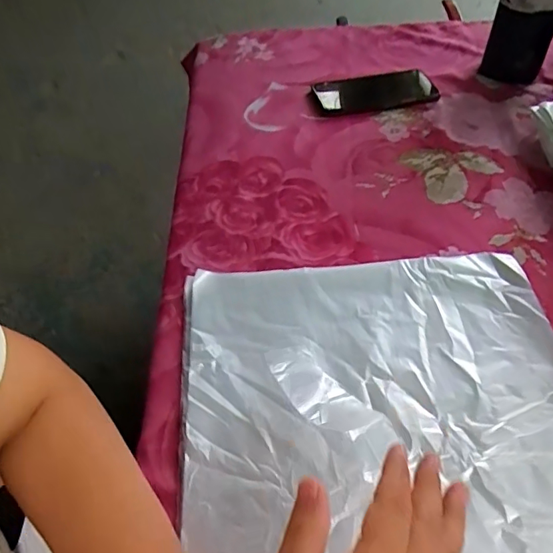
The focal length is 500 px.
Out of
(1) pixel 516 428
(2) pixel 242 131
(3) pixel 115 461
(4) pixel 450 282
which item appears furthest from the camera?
(2) pixel 242 131

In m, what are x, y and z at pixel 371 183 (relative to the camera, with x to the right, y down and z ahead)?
(0.106, -0.104, 0.553)

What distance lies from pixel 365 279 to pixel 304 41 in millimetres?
415

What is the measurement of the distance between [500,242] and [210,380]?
0.313 metres

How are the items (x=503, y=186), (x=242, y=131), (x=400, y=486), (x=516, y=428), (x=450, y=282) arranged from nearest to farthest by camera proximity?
(x=400, y=486) < (x=516, y=428) < (x=450, y=282) < (x=503, y=186) < (x=242, y=131)

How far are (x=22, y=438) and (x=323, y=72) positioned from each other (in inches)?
22.30

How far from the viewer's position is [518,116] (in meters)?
0.603

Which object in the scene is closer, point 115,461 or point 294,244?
point 115,461

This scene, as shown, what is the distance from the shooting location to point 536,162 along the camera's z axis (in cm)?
56.0

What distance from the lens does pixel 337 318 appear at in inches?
17.34

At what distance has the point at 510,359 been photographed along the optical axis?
410mm

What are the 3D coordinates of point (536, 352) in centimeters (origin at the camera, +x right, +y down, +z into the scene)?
(21.5, 6.2, 40.9)

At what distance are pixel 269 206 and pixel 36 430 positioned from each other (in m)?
0.331

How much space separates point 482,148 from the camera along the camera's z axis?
0.579 meters

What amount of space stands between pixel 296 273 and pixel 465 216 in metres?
0.193

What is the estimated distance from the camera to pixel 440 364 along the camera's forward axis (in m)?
0.410

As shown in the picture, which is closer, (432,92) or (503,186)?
(503,186)

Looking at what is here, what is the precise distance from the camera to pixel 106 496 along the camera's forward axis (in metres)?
0.281

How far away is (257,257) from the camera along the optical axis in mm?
492

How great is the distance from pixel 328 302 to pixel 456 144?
27.8 centimetres

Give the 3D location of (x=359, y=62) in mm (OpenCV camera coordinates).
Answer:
(111, -287, 665)

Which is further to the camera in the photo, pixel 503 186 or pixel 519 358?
pixel 503 186

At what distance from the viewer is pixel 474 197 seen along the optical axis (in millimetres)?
533
